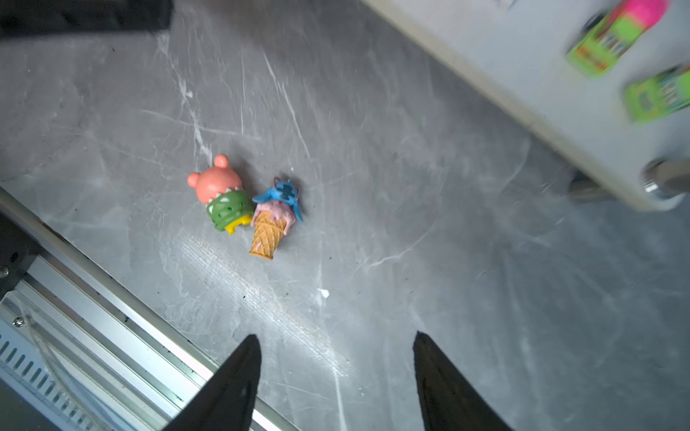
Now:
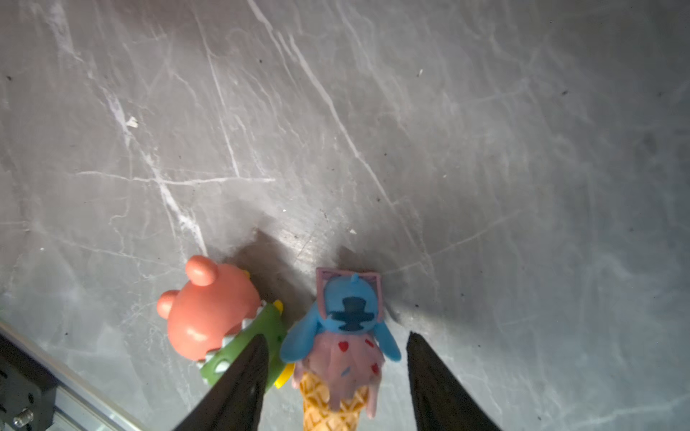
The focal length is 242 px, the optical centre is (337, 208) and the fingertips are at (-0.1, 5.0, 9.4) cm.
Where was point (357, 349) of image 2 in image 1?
[285, 206]
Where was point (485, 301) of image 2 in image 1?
[341, 206]
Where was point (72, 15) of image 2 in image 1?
[173, 38]
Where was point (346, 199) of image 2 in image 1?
[292, 154]
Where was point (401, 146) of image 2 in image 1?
[318, 137]
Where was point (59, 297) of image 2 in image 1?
[83, 183]
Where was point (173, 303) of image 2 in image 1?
[199, 176]
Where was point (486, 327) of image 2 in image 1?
[340, 219]
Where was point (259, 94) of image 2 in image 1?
[263, 101]
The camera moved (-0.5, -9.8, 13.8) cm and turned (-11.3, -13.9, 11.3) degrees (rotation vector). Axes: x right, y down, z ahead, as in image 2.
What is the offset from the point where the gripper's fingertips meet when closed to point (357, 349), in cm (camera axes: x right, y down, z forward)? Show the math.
In image 1: (285, 206)
Lens distortion: small
Without the rotation = (285, 206) rotated by (11.3, 13.9, -11.3) degrees = (340, 163)
Disparity in y = 163 - 349 = -186 px
Pixels from centre = 163 - 208 = -45 px
Depth = (focal length * move down - pixels from centre * move ahead) / disparity = (242 * (-9.8) - (-45) * 13.8) / (-186) = (-2371.6 - (-621)) / (-186) = -1750.6 / (-186) = 9.4 cm
Right of the camera ~ 0.8 cm
Down from the camera ~ 5.1 cm
From the fingertips = (right, down, depth) - fingertips = (0.8, 5.1, 9.4) - (-0.1, 5.0, 9.4) = (0.9, 0.1, 0.0) cm
Between the fingers? yes
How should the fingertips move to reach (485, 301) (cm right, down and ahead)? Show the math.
In image 1: (341, 206)
Lens distortion: small
Without the rotation = (341, 206) rotated by (11.3, 13.9, -11.3) degrees = (396, 150)
Disparity in y = 150 - 301 = -151 px
Pixels from centre = 150 - 208 = -58 px
Depth = (focal length * move down - pixels from centre * move ahead) / disparity = (242 * (-9.8) - (-58) * 13.8) / (-151) = (-2371.6 - (-800.4)) / (-151) = -1571.2 / (-151) = 10.4 cm
Right of the camera ~ 6.4 cm
Down from the camera ~ 3.7 cm
From the fingertips = (right, down, depth) - fingertips = (6.4, 3.7, 10.4) - (-0.1, 5.0, 9.4) = (6.5, -1.3, 1.0) cm
Between the fingers? no
